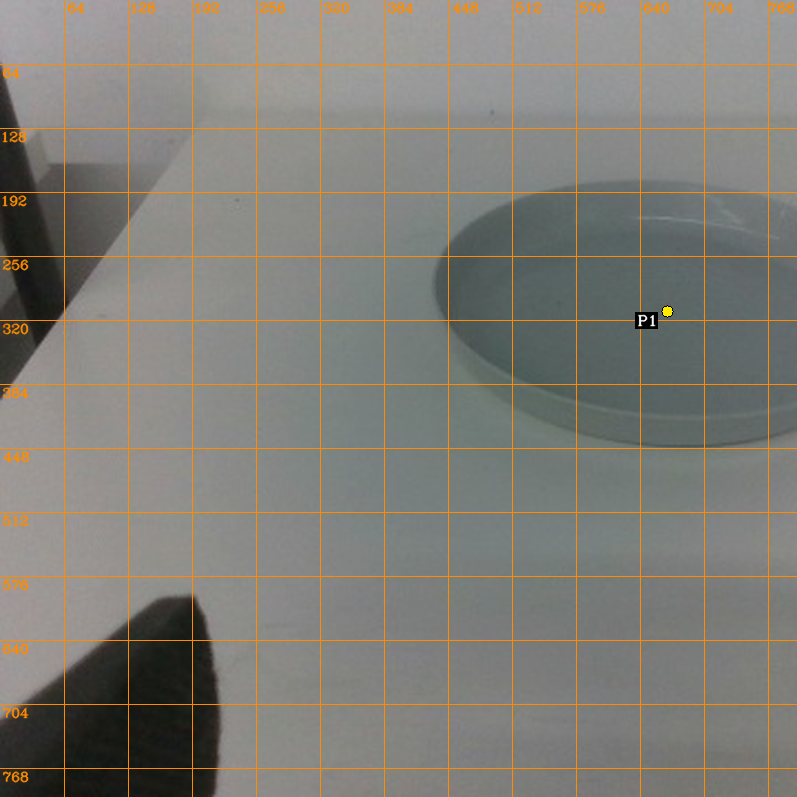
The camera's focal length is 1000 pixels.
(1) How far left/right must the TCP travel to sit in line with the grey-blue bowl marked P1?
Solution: 0.07 m to the right
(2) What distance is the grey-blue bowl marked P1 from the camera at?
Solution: 0.42 m
